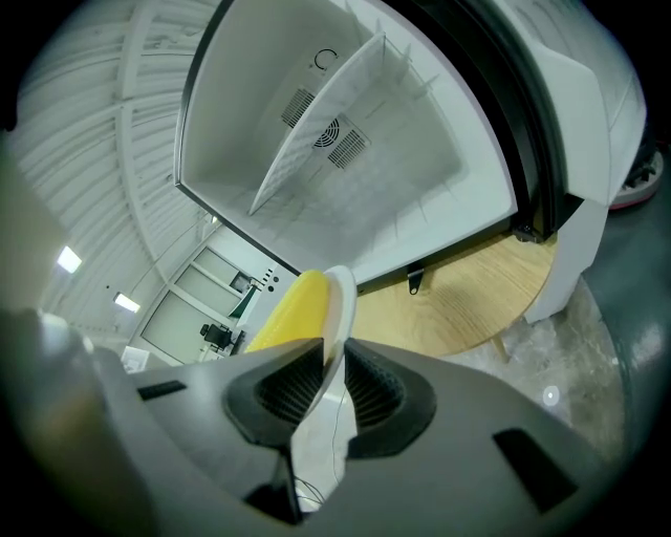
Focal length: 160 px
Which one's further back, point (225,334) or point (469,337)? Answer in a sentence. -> I'd go with point (225,334).
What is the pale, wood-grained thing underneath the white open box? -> It is a wooden table or stand.
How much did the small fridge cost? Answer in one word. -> Unknown
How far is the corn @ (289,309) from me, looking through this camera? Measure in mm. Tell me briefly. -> Somewhere near 126 millimetres.
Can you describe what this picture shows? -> A gripper holds a white plate with a yellow item on it in front of an open, empty mini fridge with a white interior, in a large room with a ribbed white ceiling.
